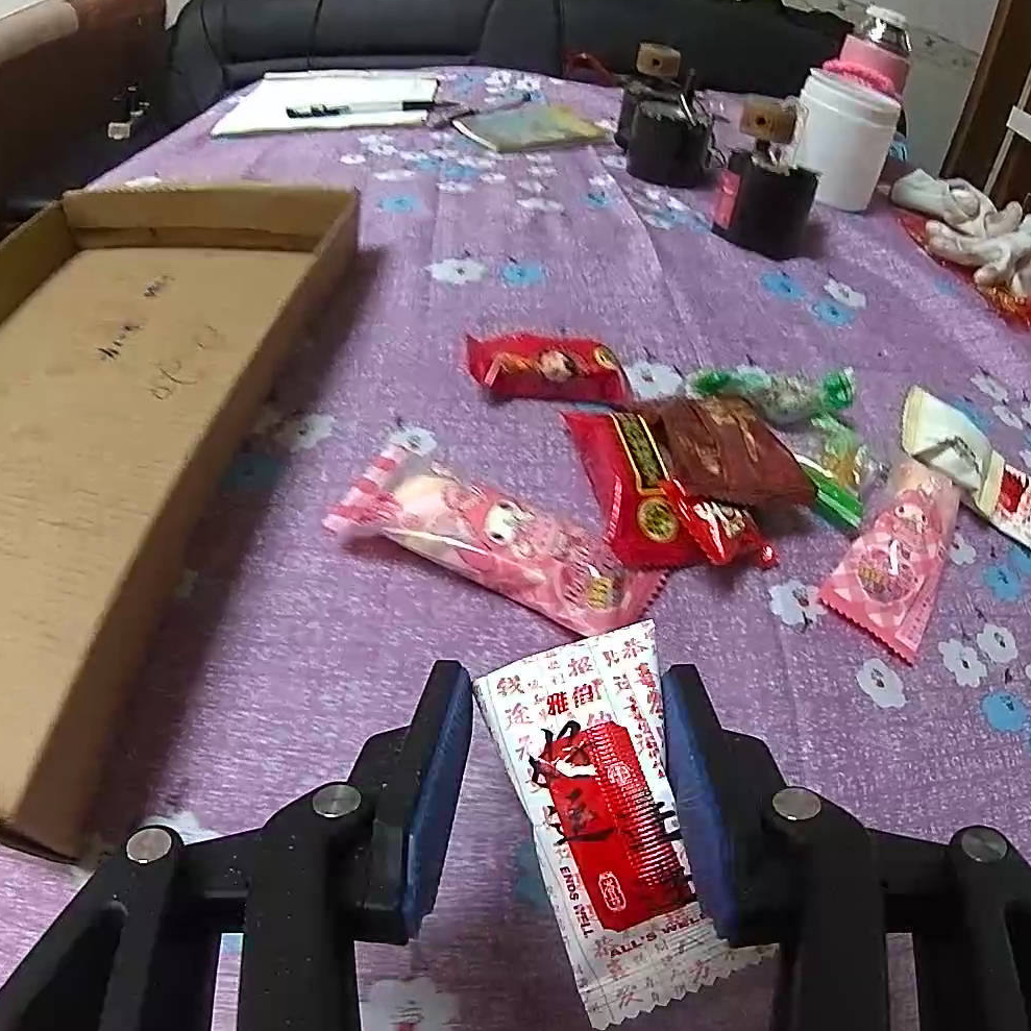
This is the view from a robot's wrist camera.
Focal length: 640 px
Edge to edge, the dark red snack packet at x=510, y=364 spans 1 in.
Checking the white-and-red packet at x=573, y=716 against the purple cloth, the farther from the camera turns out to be the purple cloth.
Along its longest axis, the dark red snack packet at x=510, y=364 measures 2 in.
